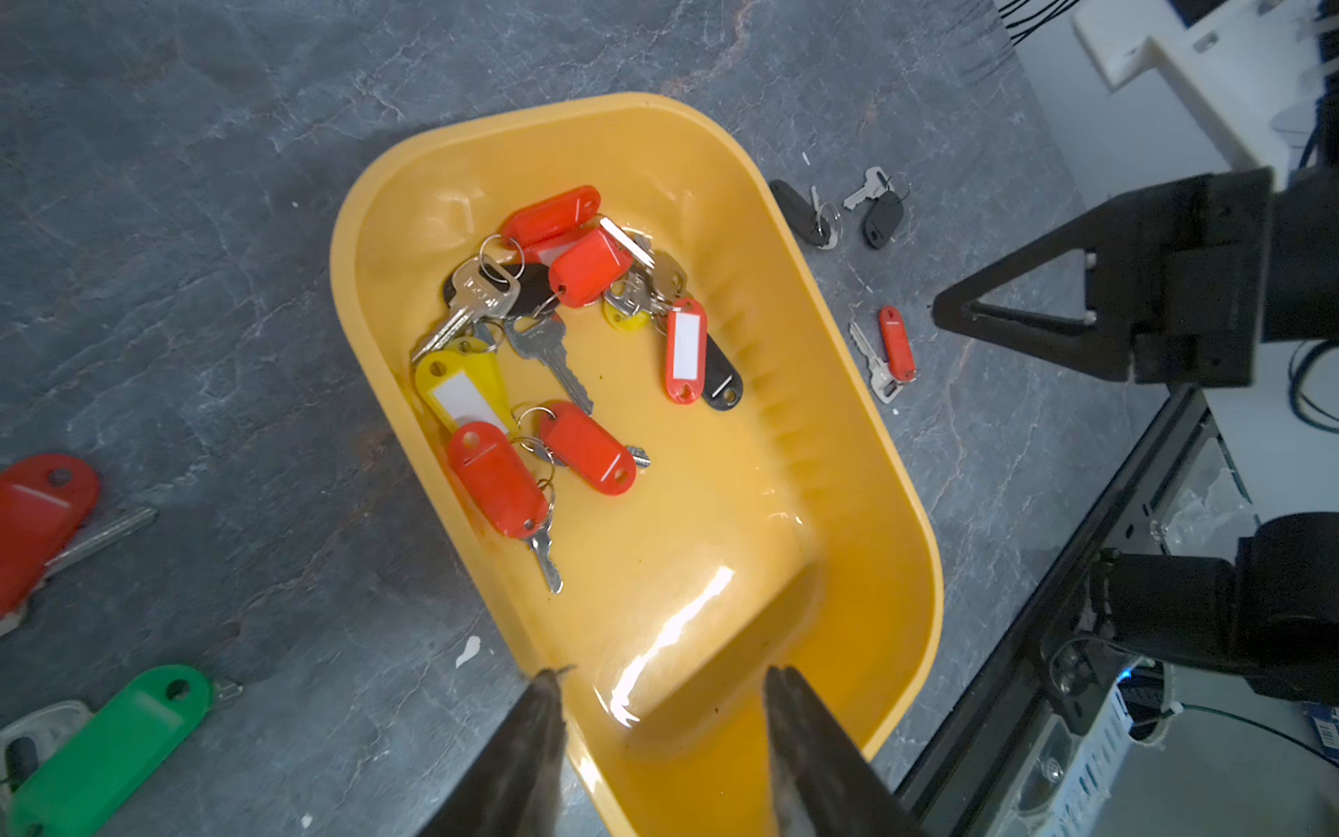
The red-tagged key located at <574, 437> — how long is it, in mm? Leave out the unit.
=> 50
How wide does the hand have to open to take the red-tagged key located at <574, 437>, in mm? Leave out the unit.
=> 21
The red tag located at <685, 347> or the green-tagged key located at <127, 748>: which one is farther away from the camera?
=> red tag
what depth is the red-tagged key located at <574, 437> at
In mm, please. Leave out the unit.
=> 202
